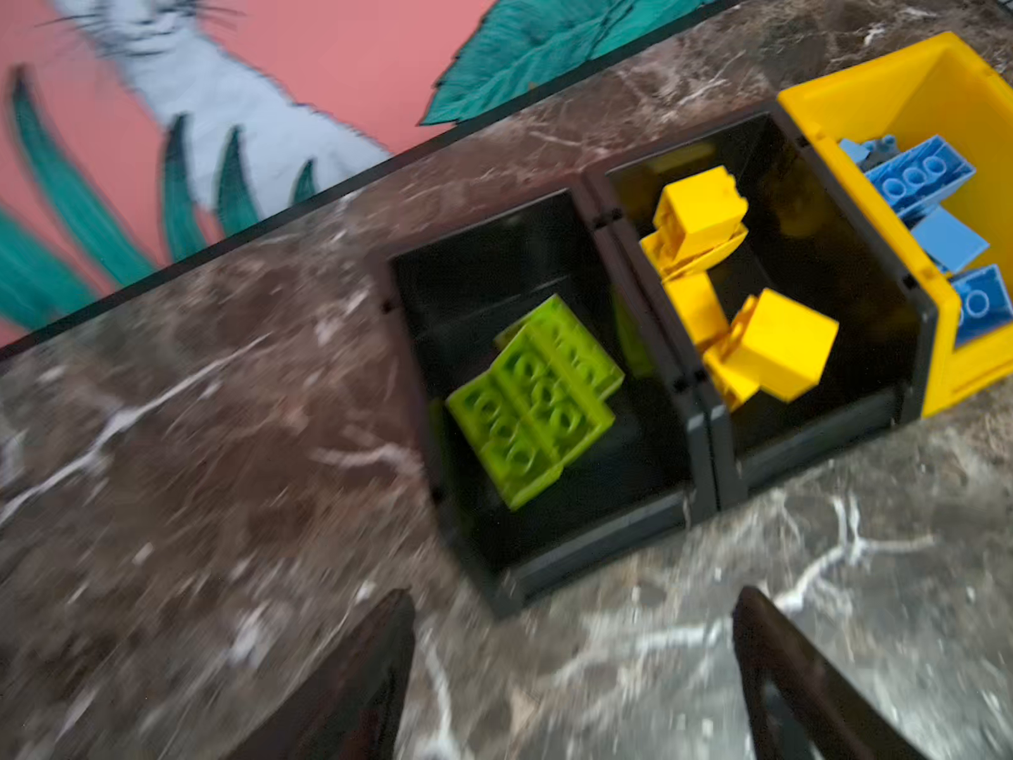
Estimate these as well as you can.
Question: Which of the two, the yellow brick at pixel x=777, y=346 or the black bin at pixel x=461, y=278, is wider in reality?
Answer: black bin

Question: The yellow brick at pixel x=777, y=346 is fixed in place; which horizontal direction should the blue brick at pixel x=988, y=312 be shifted to reach it?
Answer: left

Question: The black bin at pixel x=461, y=278 is fixed in place; which horizontal direction should the blue brick at pixel x=988, y=312 be shifted to reach it?
Answer: left

